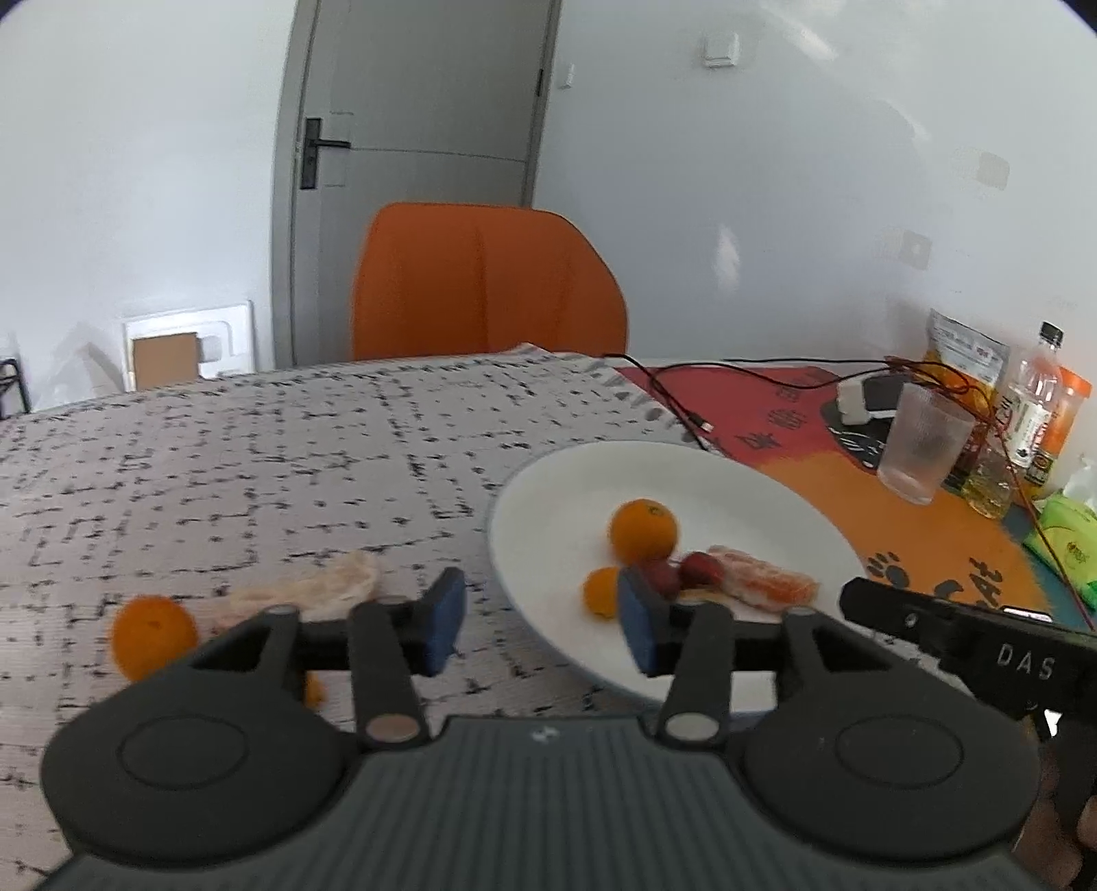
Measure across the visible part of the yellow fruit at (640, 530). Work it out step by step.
Real span ≈ 3.6 cm
Edges: (609, 536), (677, 525)
Span in the image = √((677 - 609)² + (536 - 525)²) = 69 px
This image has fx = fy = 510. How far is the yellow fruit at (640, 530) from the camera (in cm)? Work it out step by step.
Depth = focal length · real span / span in the image = 510 · 3.6 / 69 = 26.6 cm
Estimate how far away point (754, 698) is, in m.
0.17
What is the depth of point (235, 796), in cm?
4.0
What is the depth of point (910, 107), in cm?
50.3
